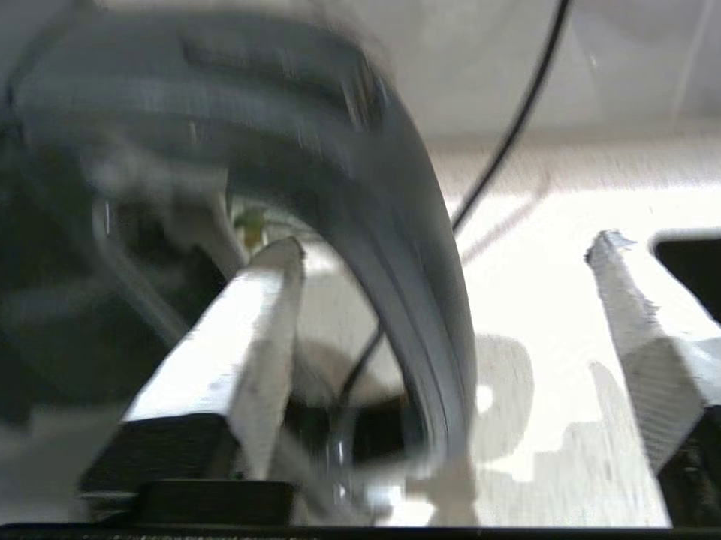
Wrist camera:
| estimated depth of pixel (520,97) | 325 mm. |
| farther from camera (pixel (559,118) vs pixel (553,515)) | Pixel (559,118). |
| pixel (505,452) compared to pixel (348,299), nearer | Pixel (505,452). |
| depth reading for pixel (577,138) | 341 mm. |
